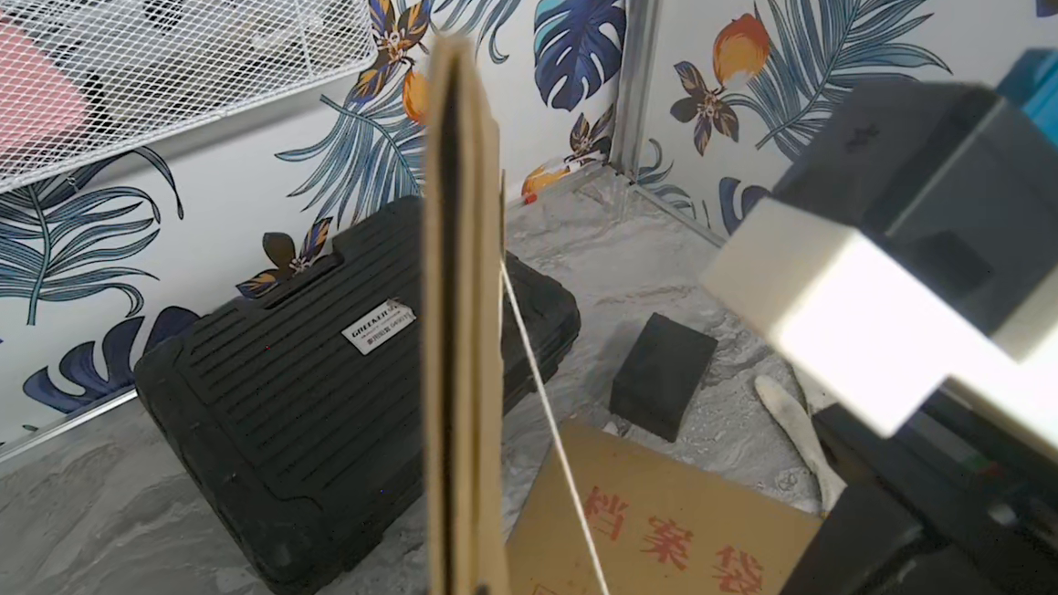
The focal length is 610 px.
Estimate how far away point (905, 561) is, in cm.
13.0
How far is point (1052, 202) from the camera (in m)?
0.085
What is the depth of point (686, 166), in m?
0.872
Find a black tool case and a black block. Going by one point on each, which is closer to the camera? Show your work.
Black tool case: at (290, 415), depth: about 52.7 cm
Black block: at (655, 385), depth: about 58.5 cm
Comparison: 52.7 < 58.5
Closer to the camera: black tool case
